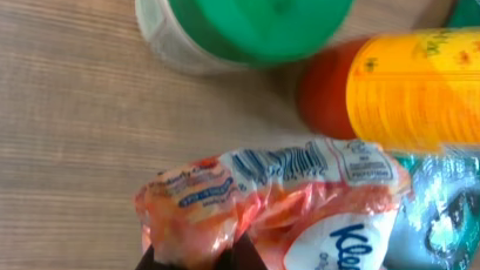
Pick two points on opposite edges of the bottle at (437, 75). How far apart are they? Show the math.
True span ≈ 5.0 cm
Edges: (437, 31), (437, 153)
Span in pixels = 153 - 31 = 122 px
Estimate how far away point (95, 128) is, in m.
0.19
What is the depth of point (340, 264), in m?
0.10
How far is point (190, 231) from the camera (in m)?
0.08
